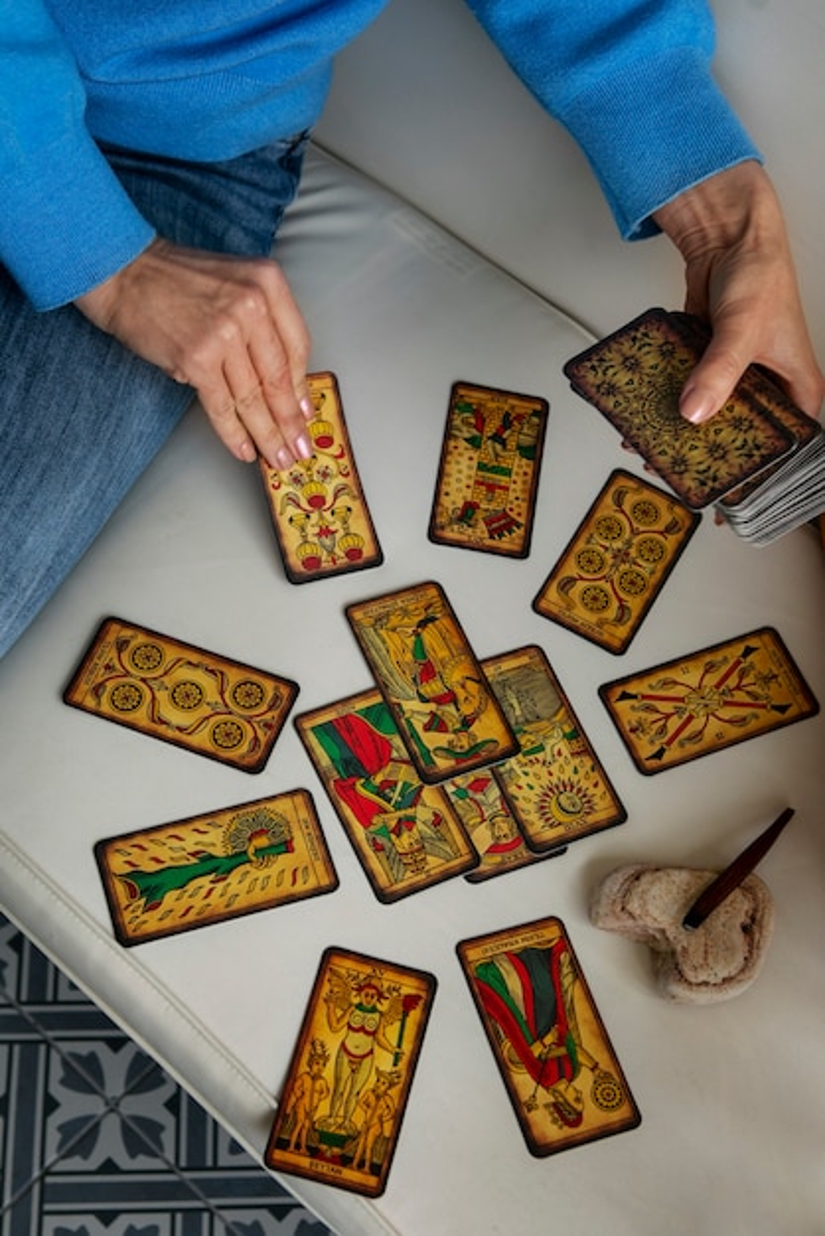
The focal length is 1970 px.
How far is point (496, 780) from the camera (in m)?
1.07
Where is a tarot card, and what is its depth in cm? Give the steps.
Position in the image: (352, 1073)
Edge pixels: (322, 1183), (381, 962)
Size in the image = sqrt((381 - 322)^2 + (1183 - 962)^2) = 229 px
Physical size ≈ 11.6 cm
Depth = focal length * physical size / size in the image = 1970 * 11.6 / 229 = 99.8 cm
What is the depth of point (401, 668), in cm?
108.6
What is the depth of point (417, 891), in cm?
103.7
